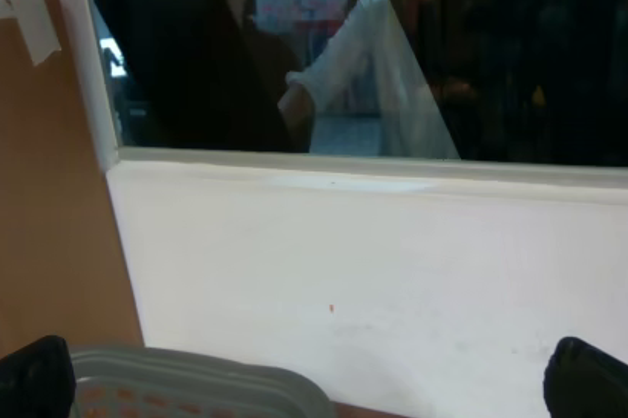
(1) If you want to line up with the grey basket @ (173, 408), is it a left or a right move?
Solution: left
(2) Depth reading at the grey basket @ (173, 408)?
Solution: 45.6 cm
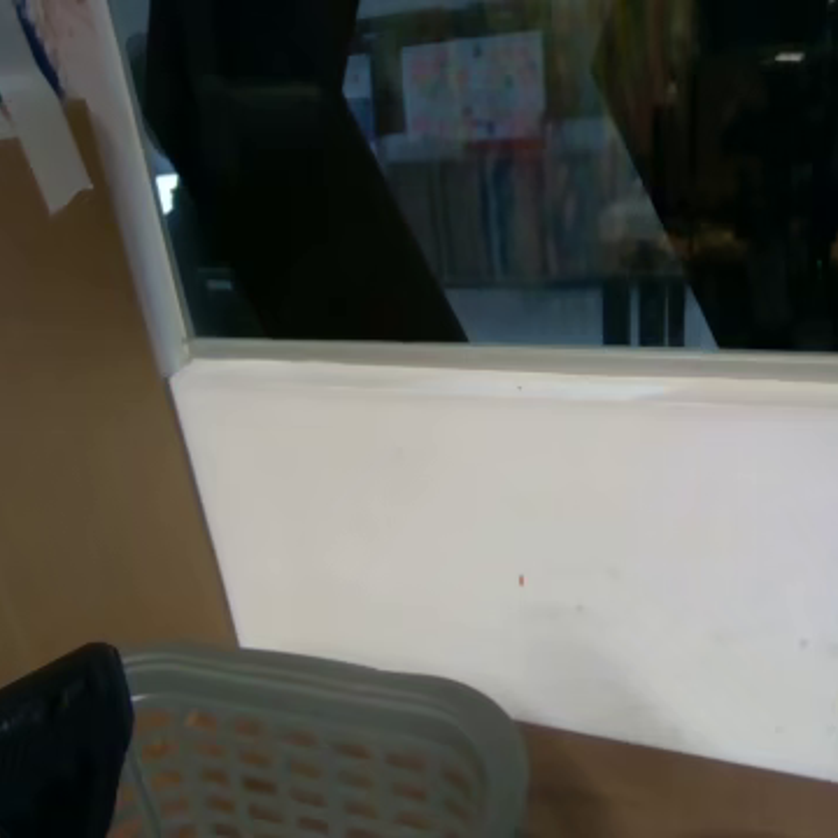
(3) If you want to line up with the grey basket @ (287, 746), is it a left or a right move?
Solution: left
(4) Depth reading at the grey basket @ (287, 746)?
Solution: 44.8 cm
